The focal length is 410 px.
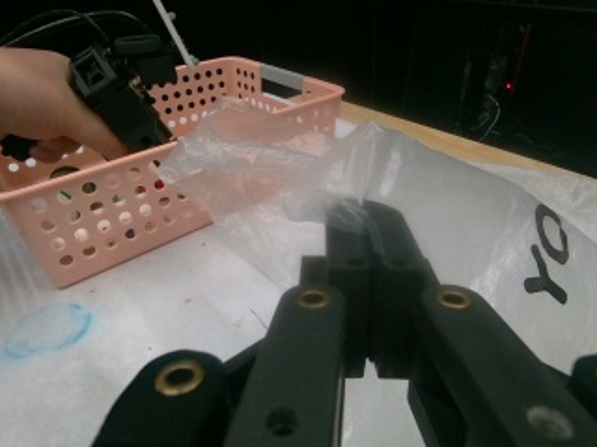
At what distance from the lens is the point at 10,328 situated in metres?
0.269

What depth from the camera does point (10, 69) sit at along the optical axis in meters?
0.283

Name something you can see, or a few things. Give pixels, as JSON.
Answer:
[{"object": "clear bag", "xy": [495, 224]}]

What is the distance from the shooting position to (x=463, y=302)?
0.228 feet

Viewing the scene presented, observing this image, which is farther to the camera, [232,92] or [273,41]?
[273,41]

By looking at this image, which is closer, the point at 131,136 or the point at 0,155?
the point at 131,136

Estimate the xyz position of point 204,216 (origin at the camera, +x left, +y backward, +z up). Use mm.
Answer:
(77, -342, 5)

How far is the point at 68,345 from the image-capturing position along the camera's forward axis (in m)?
0.254

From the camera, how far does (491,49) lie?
5.528 feet

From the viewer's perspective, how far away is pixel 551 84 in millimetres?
1616

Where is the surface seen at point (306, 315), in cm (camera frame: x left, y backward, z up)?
(-0.2, -6.7, -1.5)

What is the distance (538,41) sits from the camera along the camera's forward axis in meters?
1.638

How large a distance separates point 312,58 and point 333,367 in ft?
4.781

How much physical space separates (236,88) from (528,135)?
5.617 feet

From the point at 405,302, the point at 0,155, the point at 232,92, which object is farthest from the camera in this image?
the point at 232,92

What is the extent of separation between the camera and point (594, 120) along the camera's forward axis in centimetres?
146.7

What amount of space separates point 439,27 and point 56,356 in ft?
5.074

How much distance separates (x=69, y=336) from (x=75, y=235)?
67mm
